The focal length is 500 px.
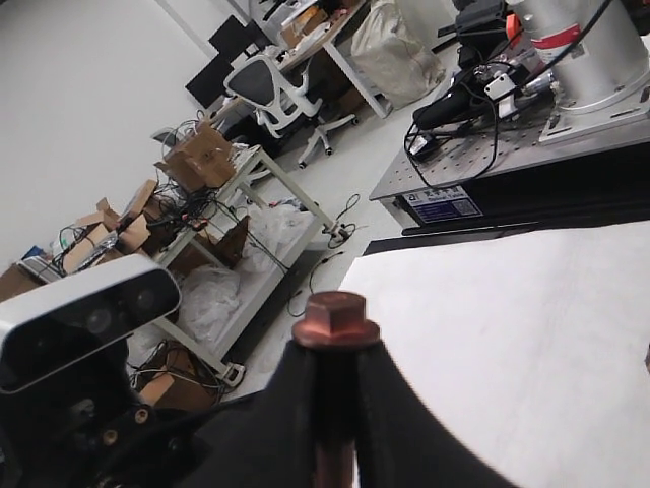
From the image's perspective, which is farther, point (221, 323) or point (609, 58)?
point (221, 323)

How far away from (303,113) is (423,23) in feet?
3.516

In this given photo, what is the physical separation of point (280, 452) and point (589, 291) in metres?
0.485

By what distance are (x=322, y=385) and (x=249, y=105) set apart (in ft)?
13.304

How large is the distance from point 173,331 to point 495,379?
2.226m

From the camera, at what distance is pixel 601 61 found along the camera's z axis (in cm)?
54.0

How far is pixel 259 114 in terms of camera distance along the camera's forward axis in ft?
12.299

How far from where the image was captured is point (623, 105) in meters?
0.543

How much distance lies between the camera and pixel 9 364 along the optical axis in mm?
137

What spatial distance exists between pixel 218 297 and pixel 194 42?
255.2 cm

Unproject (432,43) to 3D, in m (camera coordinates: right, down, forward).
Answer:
(0.701, -1.232, 3.452)

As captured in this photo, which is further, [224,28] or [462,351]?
[224,28]

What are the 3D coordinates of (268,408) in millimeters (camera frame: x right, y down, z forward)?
(-11, 32, 86)

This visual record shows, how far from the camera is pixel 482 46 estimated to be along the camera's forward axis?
747 mm

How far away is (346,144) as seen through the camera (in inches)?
149.05

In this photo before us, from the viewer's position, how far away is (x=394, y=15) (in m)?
3.114

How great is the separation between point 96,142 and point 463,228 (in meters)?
3.651

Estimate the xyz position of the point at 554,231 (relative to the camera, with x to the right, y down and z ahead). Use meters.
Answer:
(0.256, 0.010, 0.575)

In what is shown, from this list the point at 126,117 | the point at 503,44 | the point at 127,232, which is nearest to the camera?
the point at 503,44

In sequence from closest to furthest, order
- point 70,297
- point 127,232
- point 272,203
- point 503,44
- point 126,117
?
point 70,297
point 503,44
point 127,232
point 272,203
point 126,117

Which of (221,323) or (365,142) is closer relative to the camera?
(221,323)

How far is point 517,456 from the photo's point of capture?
419 mm

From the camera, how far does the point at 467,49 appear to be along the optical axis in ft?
2.505
